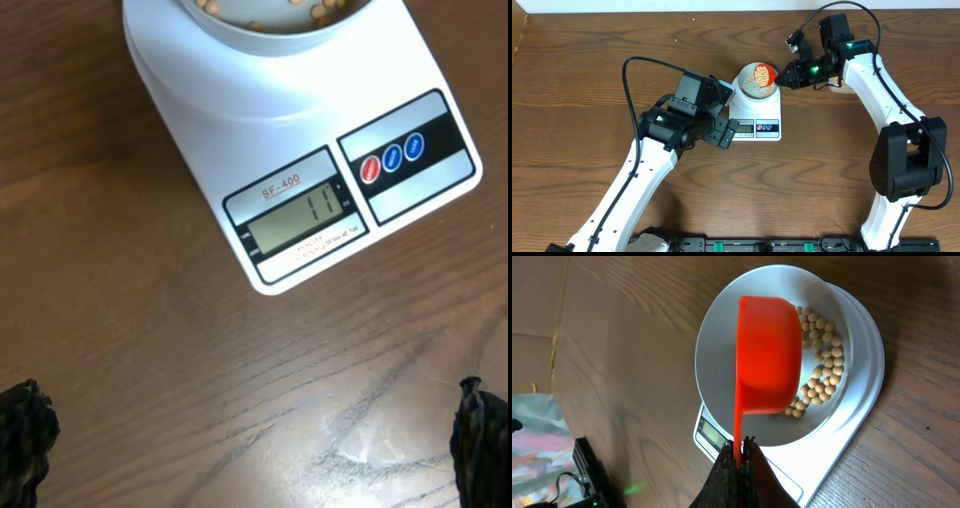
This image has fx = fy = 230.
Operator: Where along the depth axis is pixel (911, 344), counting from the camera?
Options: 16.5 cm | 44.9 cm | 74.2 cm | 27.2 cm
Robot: 16.5 cm
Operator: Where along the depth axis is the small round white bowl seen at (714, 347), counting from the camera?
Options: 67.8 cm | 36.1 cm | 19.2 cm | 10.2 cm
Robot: 19.2 cm
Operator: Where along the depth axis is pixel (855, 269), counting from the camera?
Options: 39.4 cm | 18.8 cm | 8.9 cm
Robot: 18.8 cm
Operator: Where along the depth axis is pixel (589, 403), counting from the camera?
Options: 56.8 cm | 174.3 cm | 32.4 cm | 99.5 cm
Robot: 56.8 cm
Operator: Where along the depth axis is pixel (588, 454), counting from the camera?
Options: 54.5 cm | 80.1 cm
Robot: 54.5 cm
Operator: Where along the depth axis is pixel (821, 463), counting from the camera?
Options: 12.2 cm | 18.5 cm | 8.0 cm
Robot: 18.5 cm
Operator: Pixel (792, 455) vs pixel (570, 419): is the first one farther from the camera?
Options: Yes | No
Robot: No
